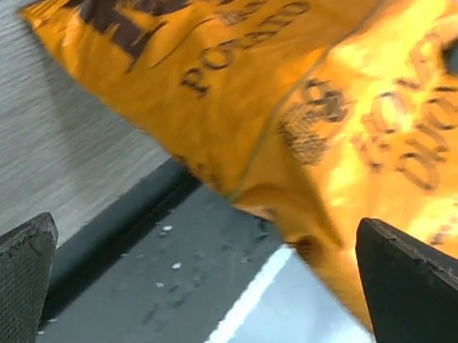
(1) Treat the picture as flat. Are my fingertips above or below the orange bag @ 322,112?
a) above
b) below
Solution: b) below
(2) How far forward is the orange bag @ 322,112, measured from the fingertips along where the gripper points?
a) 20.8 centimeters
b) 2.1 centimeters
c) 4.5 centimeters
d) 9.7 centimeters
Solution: c) 4.5 centimeters
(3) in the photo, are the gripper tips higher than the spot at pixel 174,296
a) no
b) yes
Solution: b) yes
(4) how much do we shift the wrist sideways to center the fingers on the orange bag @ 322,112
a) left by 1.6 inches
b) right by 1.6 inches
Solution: b) right by 1.6 inches
